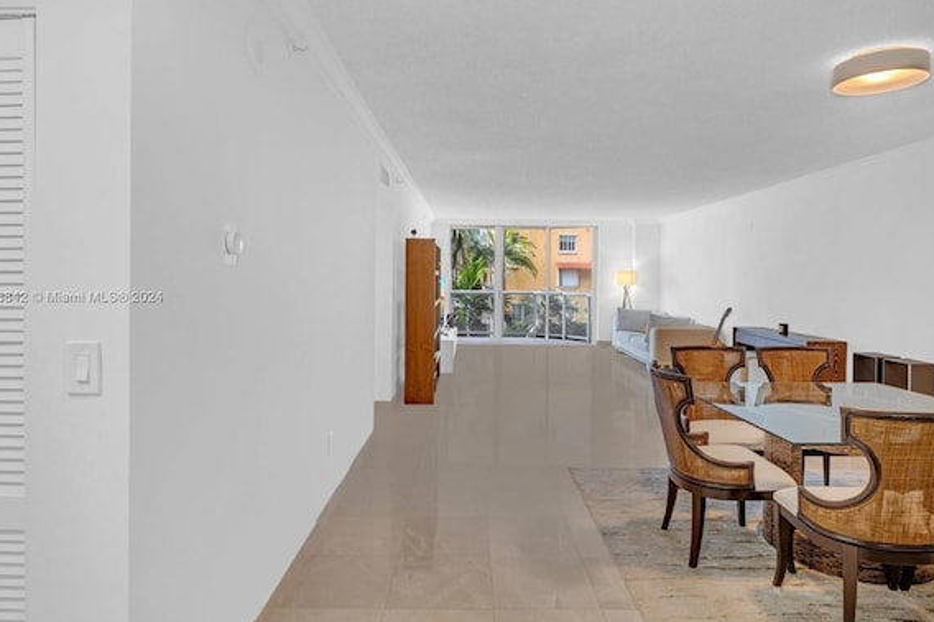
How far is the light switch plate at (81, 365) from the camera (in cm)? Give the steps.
Endpoints: (83, 341), (83, 395)
Actual size ≈ 13.1 cm
Size in the image = 395 − 341 = 54 px
Focal length ≈ 620 px
Depth = focal length × actual size ÷ size in the image = 620 × 13.1 ÷ 54 = 150.4 cm
